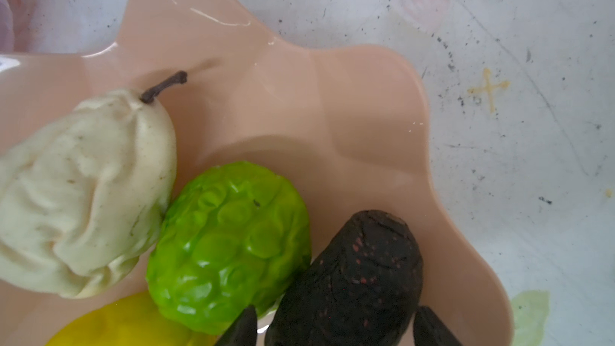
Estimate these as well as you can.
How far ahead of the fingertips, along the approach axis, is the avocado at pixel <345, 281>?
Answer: 0.6 centimeters
